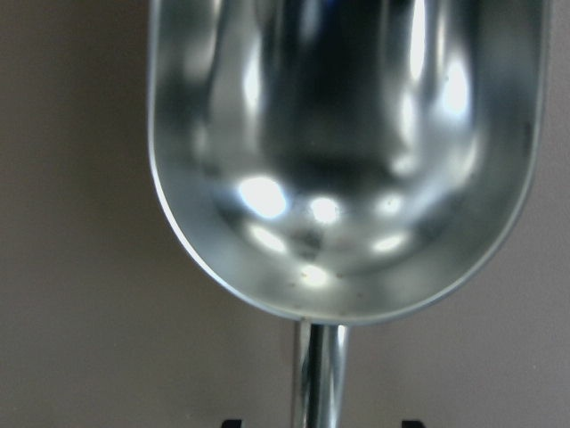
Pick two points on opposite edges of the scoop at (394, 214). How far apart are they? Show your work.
Real size ≈ 10.8 cm
Opposite edges: (166, 214), (517, 214)
Size in the image = 517 − 166 = 351 px
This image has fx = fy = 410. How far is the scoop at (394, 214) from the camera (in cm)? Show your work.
Depth = focal length × real size ÷ size in the image = 410 × 10.8 ÷ 351 = 12.6 cm
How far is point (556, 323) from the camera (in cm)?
17.4
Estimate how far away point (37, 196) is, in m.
0.164
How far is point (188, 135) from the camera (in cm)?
12.1
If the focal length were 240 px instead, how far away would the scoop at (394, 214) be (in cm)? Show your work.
Depth = focal length × real size ÷ size in the image = 240 × 10.8 ÷ 351 = 7.4 cm
